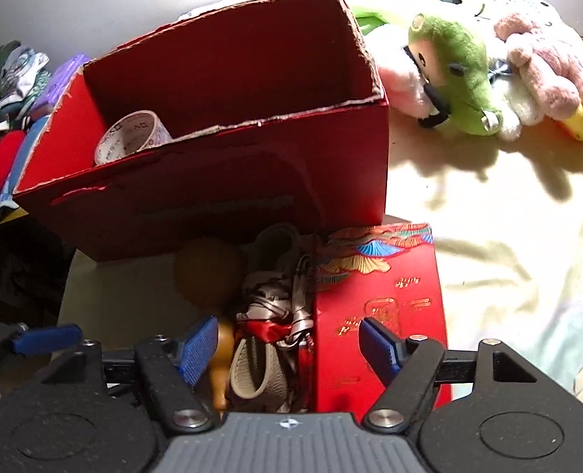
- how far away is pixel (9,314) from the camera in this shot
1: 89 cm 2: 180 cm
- 1
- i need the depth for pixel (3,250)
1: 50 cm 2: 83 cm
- 2
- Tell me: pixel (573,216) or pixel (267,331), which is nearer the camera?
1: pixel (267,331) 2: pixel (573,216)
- 1
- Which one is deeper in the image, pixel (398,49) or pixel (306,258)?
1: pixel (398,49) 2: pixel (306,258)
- 1
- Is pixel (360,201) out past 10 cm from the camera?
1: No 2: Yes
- 2
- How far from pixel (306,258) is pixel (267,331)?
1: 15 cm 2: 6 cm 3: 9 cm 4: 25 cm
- 2
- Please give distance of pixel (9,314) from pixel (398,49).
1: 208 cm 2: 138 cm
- 2
